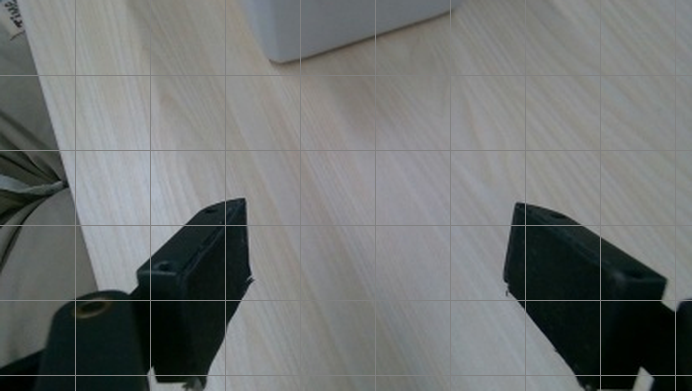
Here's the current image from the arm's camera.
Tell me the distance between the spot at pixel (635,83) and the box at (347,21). roughly 22.3 cm
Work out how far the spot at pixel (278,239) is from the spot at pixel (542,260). About 16.0 cm, straight-line.
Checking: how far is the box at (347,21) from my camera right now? 23.7 cm, roughly.
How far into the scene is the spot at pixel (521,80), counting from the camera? Looks like 27.1 cm.
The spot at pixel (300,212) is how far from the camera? 22.6 cm or so.
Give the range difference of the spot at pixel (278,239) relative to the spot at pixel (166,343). It's 15.2 cm farther away.
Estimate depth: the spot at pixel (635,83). Estimated at 27.8 cm.
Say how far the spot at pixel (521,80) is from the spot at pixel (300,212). Looks like 18.9 cm.
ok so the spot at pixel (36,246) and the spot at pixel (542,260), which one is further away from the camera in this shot That's the spot at pixel (36,246).
